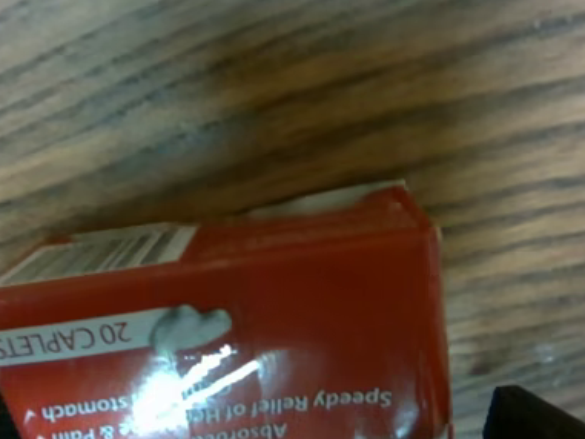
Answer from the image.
By my estimate, the point at column 384, row 329 is 72 mm from the camera.
By my estimate, the point at column 231, row 312 is 71 mm from the camera.
The camera depth at the point at column 479, row 51 is 89 mm.
In this image, the depth of the point at column 13, row 290 is roughly 70 mm.
Out of the point at column 264, row 141 and the point at column 57, row 320, closest to the camera is the point at column 57, row 320.
The direct distance between the point at column 231, row 312 and the point at column 13, row 290 works out to 33 mm.
